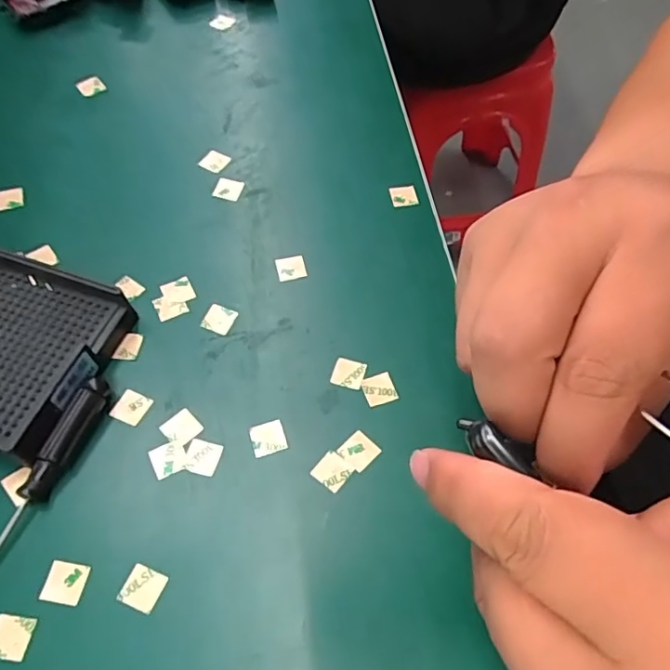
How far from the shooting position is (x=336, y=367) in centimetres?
28.0

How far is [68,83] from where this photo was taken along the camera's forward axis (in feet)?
1.302

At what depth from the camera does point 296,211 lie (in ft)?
1.113

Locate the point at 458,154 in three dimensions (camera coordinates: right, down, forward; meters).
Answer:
(0.316, -0.454, 1.430)

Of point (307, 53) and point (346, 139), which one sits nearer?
point (346, 139)

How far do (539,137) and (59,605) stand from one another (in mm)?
1047

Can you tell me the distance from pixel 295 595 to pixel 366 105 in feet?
1.014

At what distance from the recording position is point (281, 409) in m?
0.270

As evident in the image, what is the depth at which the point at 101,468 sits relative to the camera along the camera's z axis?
0.839 ft

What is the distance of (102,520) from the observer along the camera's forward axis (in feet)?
0.797

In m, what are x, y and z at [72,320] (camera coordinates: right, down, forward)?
(-0.128, -0.007, 0.282)

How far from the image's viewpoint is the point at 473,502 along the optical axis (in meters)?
0.131

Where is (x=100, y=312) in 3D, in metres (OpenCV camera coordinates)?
(-0.115, -0.010, 0.285)

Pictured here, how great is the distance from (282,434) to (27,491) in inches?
4.34

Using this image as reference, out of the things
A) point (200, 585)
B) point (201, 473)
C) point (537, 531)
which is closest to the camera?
point (537, 531)

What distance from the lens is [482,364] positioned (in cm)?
14.7

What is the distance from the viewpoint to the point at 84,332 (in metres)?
0.279

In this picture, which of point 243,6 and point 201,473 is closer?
point 201,473

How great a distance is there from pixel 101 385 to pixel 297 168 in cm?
17.8

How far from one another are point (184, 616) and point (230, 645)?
23 millimetres

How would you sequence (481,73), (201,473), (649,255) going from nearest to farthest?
(649,255) → (201,473) → (481,73)

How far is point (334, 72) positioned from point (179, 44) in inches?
4.58

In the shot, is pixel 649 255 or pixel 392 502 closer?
pixel 649 255
